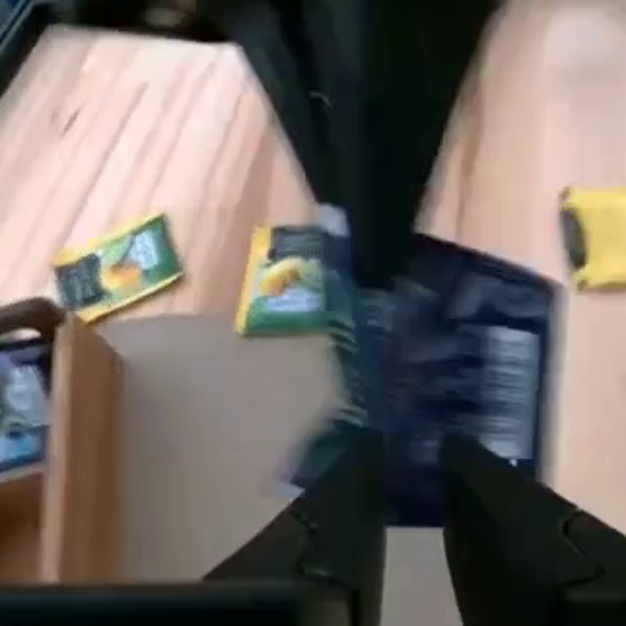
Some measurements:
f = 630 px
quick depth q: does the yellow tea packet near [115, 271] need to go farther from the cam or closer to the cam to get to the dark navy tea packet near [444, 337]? Closer.
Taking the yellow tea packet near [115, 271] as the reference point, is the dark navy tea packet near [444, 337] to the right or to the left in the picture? Right.
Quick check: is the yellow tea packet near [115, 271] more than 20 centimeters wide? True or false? False.
